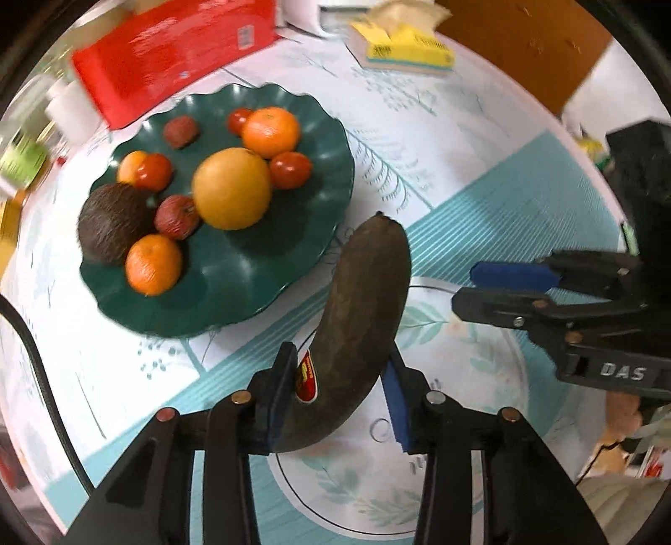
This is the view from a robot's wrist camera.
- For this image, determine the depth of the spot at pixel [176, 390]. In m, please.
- 0.148 m
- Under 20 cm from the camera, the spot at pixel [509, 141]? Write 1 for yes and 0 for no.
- 0
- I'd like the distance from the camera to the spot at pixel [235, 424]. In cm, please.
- 6.4 cm
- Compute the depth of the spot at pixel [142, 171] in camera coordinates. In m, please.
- 0.150 m
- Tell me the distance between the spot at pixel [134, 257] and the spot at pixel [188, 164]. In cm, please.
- 10.7 cm
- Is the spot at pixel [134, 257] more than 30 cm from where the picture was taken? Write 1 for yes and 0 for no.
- 0
